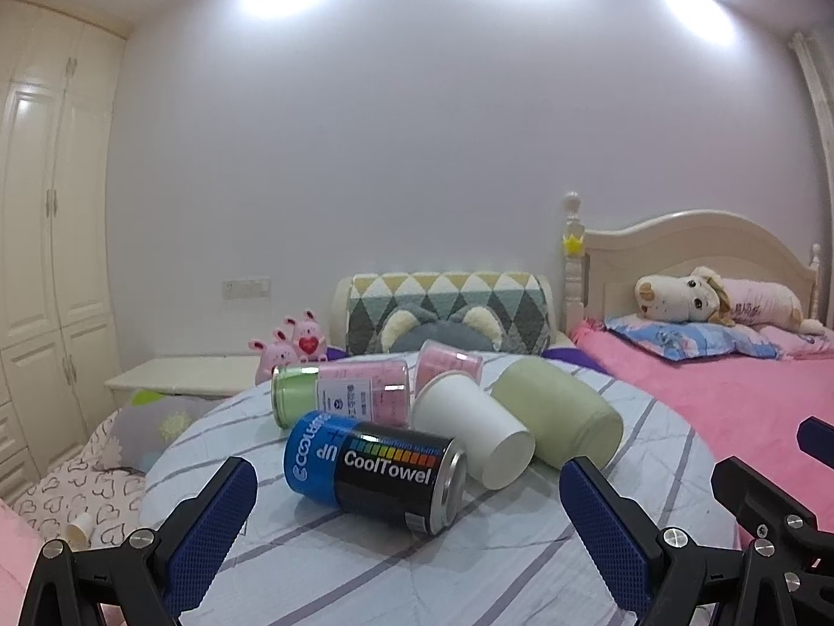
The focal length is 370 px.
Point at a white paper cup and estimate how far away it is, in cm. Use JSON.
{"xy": [471, 428], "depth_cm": 25.9}
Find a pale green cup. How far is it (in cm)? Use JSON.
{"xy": [558, 422], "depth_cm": 25.7}
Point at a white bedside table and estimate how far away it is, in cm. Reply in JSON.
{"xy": [187, 372], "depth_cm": 136.6}
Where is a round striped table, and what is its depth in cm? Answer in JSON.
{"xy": [414, 606], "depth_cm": 16.0}
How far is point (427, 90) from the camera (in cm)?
114.1
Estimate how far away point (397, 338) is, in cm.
109.5
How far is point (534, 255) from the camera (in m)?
1.286
